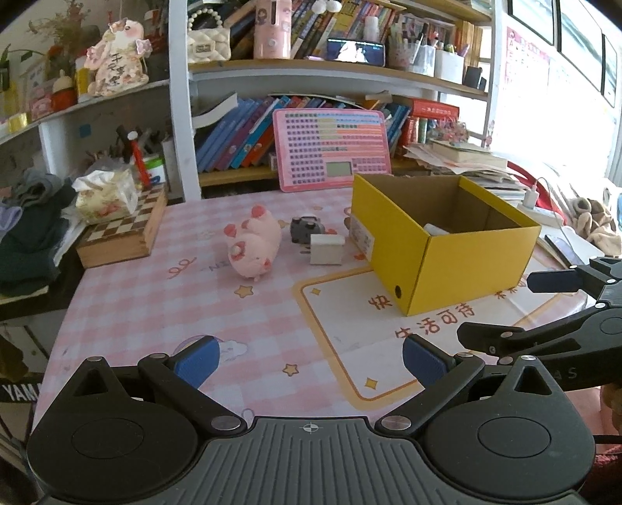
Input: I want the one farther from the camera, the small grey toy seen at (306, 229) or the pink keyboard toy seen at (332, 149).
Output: I'd go with the pink keyboard toy.
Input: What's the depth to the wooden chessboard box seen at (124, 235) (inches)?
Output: About 16.9 inches.
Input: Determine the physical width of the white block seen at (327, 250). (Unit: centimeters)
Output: Roughly 5.1 centimeters.
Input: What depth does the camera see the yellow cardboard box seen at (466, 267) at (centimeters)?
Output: 33.6 centimeters, roughly.
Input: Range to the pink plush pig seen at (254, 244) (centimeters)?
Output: It's 38.9 centimeters away.
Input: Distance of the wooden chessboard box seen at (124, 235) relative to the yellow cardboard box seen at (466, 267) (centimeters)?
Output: 53.7 centimeters
